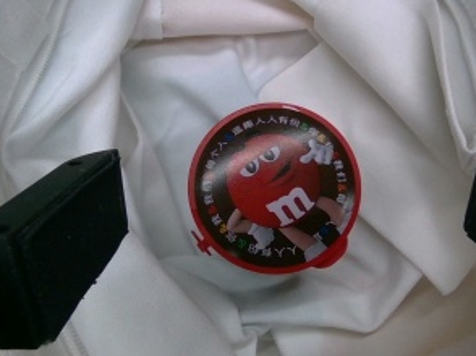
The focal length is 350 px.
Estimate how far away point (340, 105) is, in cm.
21.6
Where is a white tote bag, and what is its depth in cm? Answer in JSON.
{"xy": [109, 57], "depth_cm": 17.0}
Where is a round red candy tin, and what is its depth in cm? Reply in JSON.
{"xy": [276, 183], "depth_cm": 12.8}
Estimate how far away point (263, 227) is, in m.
0.12
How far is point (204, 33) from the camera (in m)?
0.21
